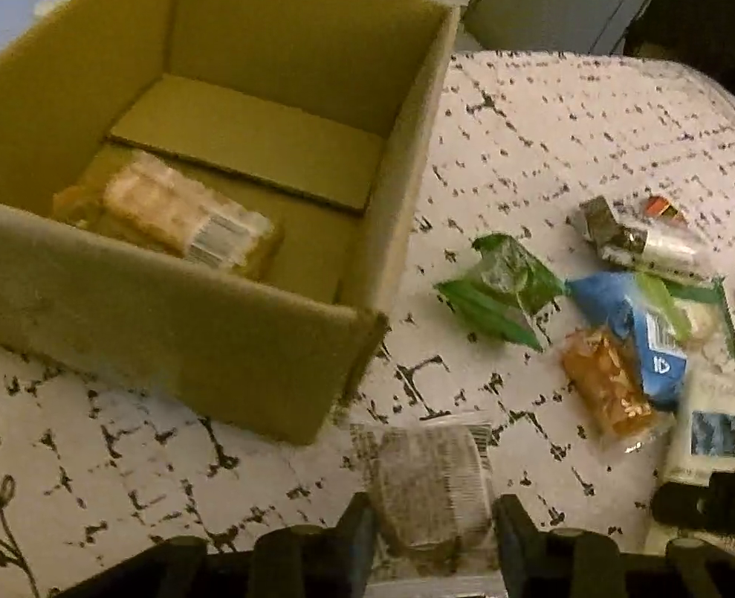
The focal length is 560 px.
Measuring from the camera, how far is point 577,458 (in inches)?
8.32

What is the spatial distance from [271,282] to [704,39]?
655 mm

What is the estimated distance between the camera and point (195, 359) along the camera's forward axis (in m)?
0.149

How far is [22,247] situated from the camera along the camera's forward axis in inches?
4.72

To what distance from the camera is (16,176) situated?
0.595ft

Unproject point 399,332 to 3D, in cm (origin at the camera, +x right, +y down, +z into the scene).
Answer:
(1.3, 1.4, 23.3)

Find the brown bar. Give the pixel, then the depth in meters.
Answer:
(430,497), 0.133 meters

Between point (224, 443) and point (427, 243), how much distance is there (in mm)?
137

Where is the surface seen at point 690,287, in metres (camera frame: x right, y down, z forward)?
(0.181, -0.011, 0.275)

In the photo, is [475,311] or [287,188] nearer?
[475,311]

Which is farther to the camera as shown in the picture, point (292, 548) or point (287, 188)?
point (287, 188)

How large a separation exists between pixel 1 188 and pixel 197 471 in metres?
0.130

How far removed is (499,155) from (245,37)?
0.169 meters

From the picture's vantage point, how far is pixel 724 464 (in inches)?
7.45

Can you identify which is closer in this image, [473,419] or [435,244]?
[473,419]

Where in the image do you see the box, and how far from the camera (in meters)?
[146,318], 0.136 meters

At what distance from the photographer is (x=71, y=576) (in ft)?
0.491

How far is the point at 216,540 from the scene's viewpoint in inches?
6.71

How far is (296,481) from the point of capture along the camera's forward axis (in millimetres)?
188
